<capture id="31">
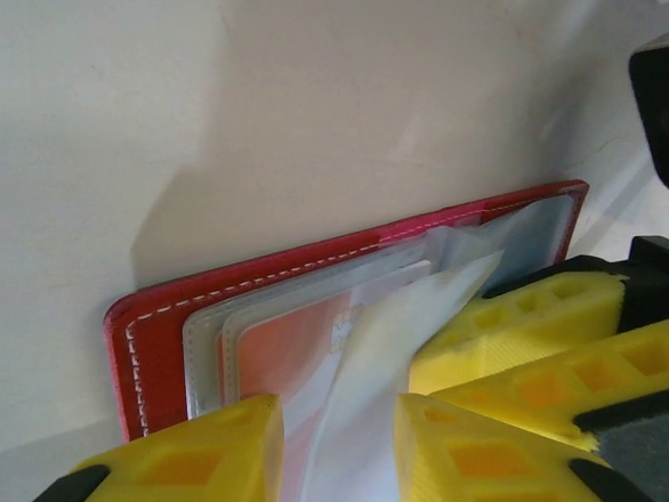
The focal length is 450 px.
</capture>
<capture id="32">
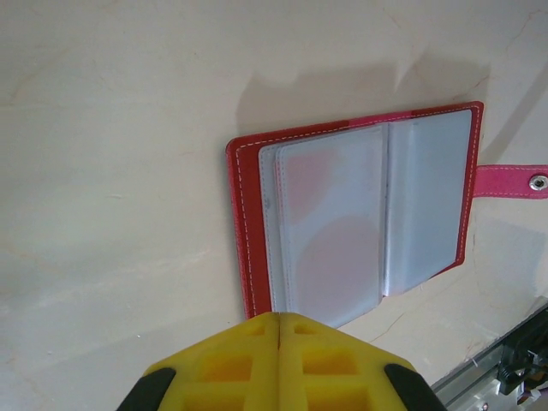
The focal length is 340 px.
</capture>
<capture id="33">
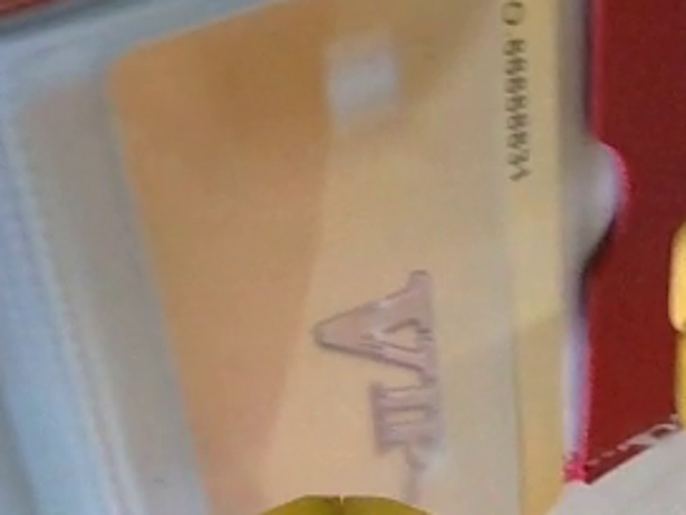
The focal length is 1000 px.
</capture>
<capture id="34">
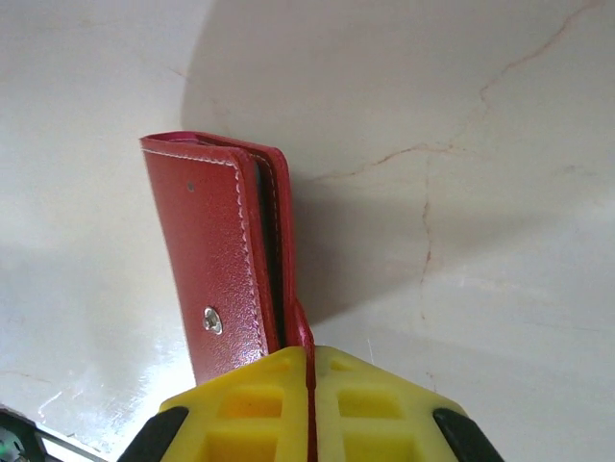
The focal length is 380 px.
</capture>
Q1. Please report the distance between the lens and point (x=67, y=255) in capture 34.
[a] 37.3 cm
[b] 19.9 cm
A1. b

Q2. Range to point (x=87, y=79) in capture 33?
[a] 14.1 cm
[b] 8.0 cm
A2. b

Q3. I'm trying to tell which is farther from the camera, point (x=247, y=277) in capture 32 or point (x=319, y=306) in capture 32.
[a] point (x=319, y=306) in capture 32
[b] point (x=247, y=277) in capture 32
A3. a

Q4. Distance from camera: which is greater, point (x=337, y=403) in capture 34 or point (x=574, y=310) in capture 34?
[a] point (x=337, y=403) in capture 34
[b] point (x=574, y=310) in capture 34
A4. b

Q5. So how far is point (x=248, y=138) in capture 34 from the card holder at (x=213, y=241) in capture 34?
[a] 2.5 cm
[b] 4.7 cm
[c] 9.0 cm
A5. b

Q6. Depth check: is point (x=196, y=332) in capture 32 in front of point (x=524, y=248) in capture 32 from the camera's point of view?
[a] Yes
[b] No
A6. a

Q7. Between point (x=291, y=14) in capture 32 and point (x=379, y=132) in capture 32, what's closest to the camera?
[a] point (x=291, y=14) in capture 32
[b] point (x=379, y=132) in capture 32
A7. a

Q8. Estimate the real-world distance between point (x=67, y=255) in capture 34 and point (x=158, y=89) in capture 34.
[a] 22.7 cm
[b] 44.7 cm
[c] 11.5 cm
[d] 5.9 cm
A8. c

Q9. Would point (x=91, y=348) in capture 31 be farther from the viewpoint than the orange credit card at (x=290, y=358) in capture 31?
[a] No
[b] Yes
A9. a

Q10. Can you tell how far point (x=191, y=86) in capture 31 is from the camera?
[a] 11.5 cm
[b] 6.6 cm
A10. b

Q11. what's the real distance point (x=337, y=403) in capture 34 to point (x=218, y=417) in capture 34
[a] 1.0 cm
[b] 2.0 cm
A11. b

